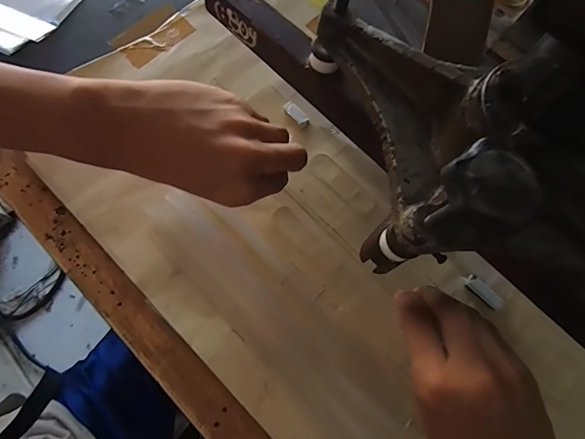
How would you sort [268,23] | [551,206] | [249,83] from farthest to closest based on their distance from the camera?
[249,83]
[268,23]
[551,206]

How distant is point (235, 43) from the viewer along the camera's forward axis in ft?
1.160

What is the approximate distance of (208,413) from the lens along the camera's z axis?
26.8cm

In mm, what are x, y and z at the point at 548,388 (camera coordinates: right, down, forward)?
(190, 125, 285)

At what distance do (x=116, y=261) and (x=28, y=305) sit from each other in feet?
3.301

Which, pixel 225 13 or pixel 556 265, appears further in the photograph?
pixel 225 13

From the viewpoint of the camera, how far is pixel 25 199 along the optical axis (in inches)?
11.63

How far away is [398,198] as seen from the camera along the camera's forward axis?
0.651 ft

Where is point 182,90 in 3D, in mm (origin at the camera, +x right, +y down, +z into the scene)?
(-65, -76, 215)

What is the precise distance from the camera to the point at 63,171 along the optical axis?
29.7 centimetres

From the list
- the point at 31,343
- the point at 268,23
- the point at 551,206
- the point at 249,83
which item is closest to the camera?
the point at 551,206

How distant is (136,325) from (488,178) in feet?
0.837

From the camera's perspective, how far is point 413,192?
0.651ft

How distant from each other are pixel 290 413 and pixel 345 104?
0.224m

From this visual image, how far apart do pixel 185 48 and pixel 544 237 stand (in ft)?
1.077

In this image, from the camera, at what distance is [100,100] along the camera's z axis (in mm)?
200

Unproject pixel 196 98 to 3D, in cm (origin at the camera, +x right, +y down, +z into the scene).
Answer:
(-5.7, -7.2, 21.5)

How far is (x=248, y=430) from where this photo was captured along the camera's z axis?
26.8 cm

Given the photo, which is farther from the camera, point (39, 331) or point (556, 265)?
point (39, 331)

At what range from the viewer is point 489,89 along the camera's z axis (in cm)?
17.1

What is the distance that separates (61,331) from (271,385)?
3.332ft

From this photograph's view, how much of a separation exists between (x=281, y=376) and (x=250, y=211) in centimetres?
12.6
